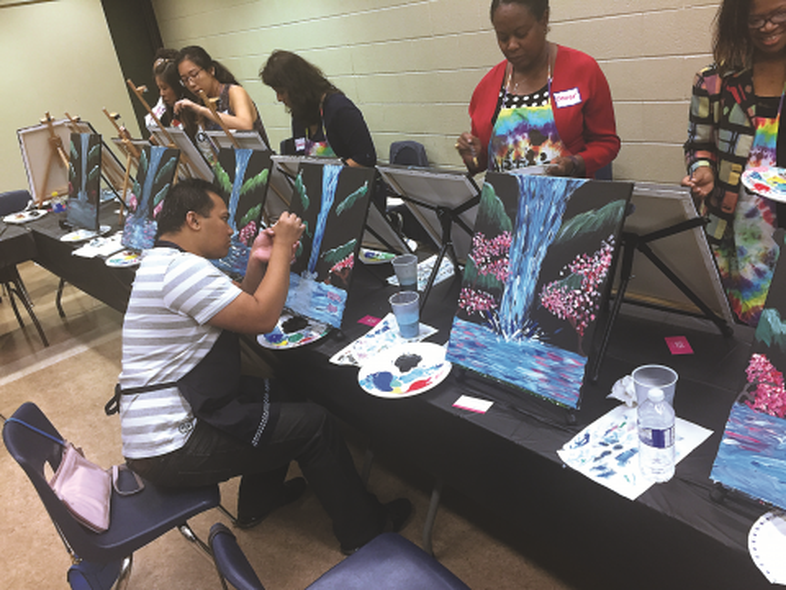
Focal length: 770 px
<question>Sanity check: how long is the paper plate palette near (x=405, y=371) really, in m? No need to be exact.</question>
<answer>0.23 m or so.</answer>
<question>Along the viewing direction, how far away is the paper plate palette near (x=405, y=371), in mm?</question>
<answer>Around 1957 mm.</answer>
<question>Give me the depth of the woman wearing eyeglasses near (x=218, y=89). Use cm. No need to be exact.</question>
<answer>Its depth is about 344 cm.</answer>
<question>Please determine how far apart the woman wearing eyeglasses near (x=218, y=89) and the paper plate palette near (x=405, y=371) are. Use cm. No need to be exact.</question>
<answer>Roughly 203 cm in a straight line.</answer>
